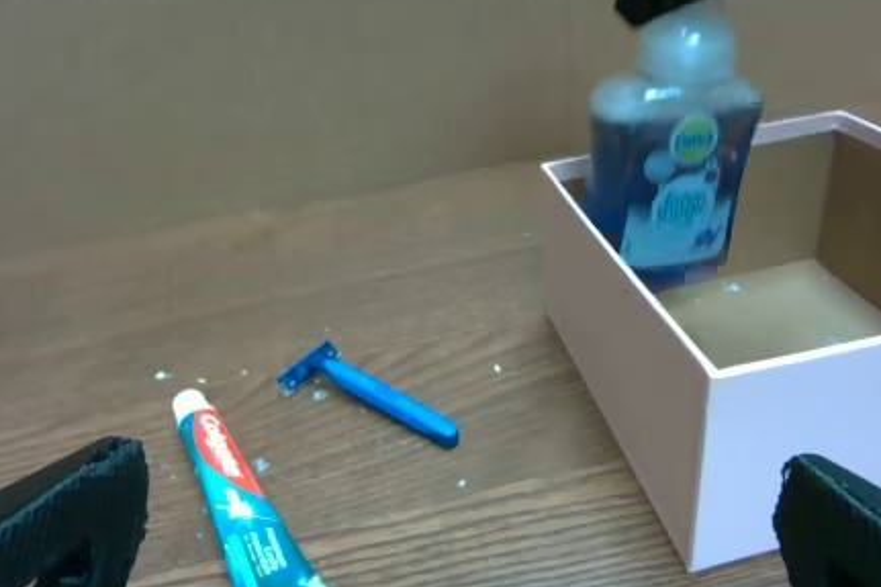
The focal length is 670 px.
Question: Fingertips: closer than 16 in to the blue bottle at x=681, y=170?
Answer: Yes.

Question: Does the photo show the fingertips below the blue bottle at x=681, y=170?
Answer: Yes.

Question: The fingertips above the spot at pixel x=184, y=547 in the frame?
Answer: Yes.

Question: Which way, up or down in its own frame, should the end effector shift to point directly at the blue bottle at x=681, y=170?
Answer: Down.

